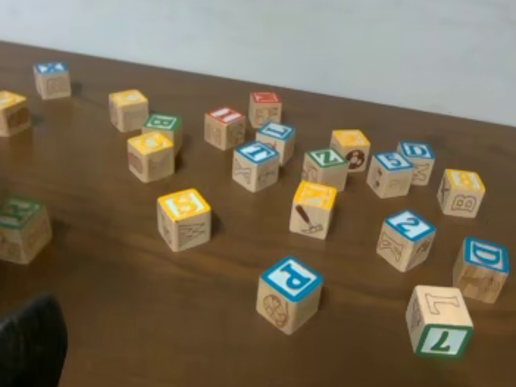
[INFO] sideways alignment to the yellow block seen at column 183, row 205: Left: 8.7cm
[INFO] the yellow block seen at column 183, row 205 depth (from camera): 34.5cm
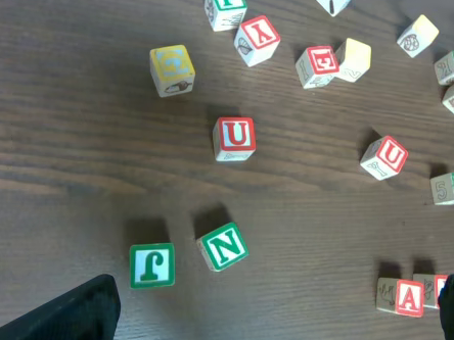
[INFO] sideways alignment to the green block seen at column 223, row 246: Left: 4.0cm
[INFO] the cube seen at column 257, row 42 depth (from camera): 31.0cm
